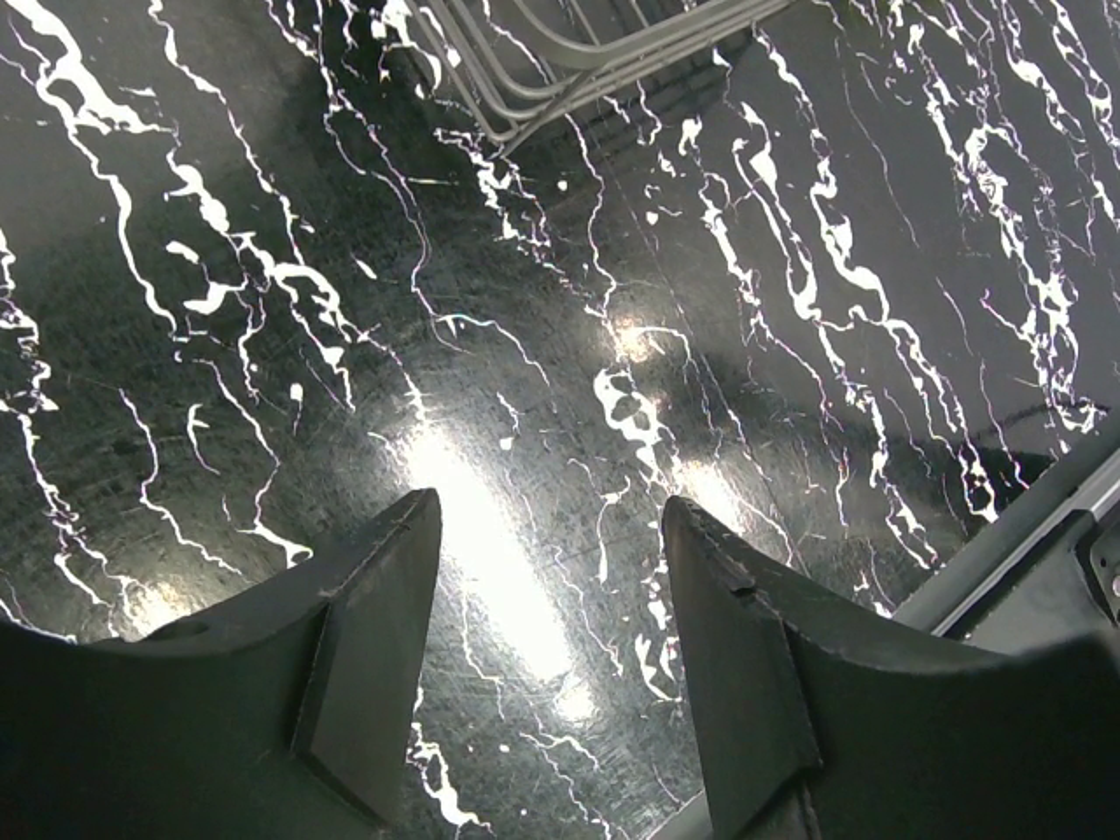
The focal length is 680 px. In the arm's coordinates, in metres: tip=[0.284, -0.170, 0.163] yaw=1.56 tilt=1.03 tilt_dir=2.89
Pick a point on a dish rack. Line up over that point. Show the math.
Dish rack: at (522, 62)
Spot straight below the gripper: (424, 509)
Offset right in the image ≈ 0.037 m
Offset up in the image ≈ 0.210 m
Image right, in the arm's axes = (cos(yaw), sin(yaw)) = (cos(1.56), sin(1.56)) = (0.011, 1.000)
Image up, in the arm's axes = (-sin(yaw), cos(yaw)) = (-1.000, 0.011)
Move = offset right × image right + offset up × image up = 0.037 × (0.011, 1.000) + 0.210 × (-1.000, 0.011) = (-0.210, 0.039) m
New position = tip + move = (0.284, -0.170) + (-0.210, 0.039) = (0.074, -0.131) m
Length of the move = √((-0.210)² + 0.039²) = 0.214 m
Lined up before the move (within 0.02 m)? 0.214 ≥ 0.02, so no
